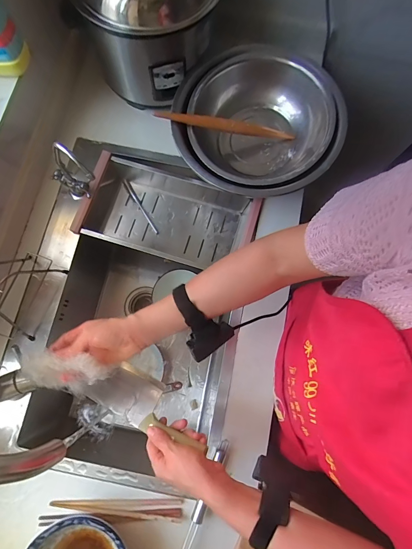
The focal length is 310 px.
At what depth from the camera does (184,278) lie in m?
0.763

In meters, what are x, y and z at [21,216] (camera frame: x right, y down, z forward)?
(-0.396, -0.125, 0.659)

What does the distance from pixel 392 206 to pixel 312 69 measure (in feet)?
1.728

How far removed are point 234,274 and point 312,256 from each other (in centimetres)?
11.0

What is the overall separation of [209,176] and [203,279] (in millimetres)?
254

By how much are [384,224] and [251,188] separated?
0.362 metres

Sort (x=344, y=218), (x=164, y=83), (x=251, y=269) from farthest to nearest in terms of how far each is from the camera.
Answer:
(x=164, y=83) → (x=251, y=269) → (x=344, y=218)

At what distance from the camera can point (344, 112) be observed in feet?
2.009

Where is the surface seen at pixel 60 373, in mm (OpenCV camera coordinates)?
(-215, 147, 453)

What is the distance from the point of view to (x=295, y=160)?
666 mm

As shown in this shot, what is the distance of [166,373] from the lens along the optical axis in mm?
795

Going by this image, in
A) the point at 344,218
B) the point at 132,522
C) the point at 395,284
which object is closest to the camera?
the point at 395,284

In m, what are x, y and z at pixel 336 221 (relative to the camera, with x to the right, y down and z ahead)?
(0.133, -0.054, 0.311)

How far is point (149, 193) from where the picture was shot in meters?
0.773

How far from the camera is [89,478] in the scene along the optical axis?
1.847 ft

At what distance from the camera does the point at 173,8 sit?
56.6 cm

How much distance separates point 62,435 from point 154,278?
513 mm

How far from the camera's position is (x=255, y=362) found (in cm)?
61.9

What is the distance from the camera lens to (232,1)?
28.59 inches

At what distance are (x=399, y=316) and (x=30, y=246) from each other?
701 mm

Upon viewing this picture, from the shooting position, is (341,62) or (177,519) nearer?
(177,519)

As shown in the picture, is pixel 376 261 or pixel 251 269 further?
pixel 251 269

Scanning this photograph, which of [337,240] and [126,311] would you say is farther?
[126,311]
